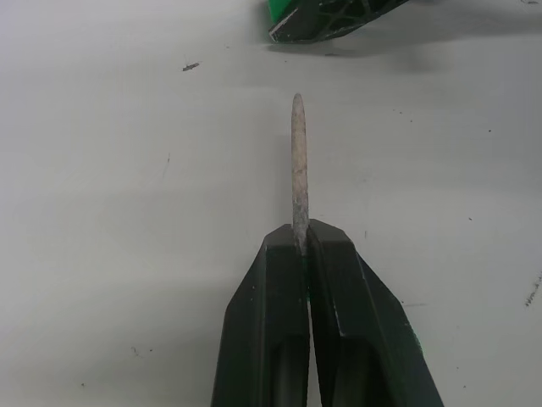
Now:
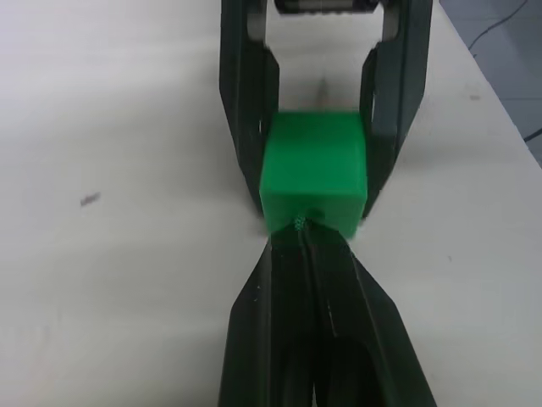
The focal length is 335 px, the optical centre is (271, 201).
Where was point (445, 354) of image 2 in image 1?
[477, 202]
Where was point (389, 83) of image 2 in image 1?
out of view
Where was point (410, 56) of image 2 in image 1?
out of view
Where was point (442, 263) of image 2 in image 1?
[483, 139]
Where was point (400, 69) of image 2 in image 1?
out of view
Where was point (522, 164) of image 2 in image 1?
out of view
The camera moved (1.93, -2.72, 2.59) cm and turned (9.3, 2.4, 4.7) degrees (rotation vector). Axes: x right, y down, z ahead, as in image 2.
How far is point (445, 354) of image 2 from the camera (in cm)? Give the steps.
Same point in image 1: (477, 202)
Lens distortion: small
Corrected for the turn = (477, 202) rotated by (-9.3, -2.4, -4.7) degrees = (462, 240)
Shift in y = 240 − 354 = -114 px
Pixels from centre = 240 − 201 = 39 px
Depth = (focal length × move down − pixels from centre × move ahead) ÷ shift = (335 × (-2.72) − 39 × 2.59) ÷ (-114) = (-911.2 − 101.01) ÷ (-114) = -1012.21 ÷ (-114) = 8.9 cm
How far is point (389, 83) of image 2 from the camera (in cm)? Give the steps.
Same point in image 1: out of view, so can't triangulate
Depth by eye ≈ 8.9 cm
